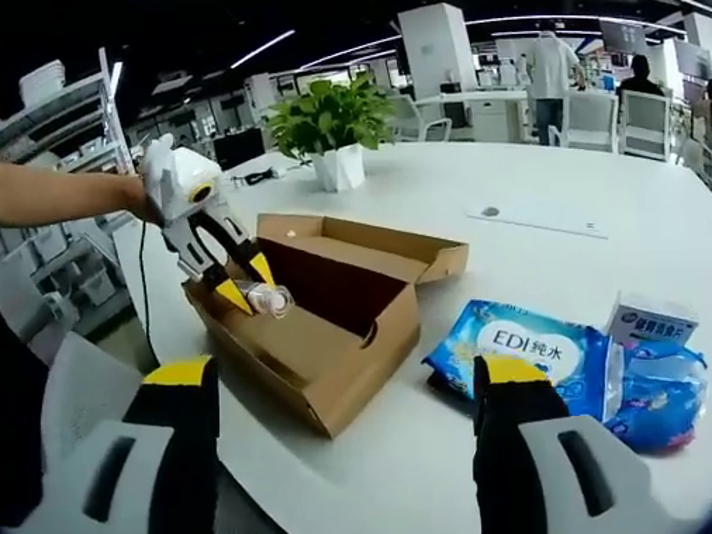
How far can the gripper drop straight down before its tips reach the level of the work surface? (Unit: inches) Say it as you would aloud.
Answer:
seven inches
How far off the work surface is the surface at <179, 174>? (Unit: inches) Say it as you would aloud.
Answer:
ten inches
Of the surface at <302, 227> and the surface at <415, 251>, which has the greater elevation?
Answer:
the surface at <302, 227>
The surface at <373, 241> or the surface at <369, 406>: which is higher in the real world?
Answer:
the surface at <373, 241>
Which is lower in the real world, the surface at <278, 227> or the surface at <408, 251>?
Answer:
the surface at <408, 251>
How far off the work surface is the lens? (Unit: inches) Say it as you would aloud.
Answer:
eleven inches
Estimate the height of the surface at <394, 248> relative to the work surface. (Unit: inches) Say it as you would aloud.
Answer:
one inch
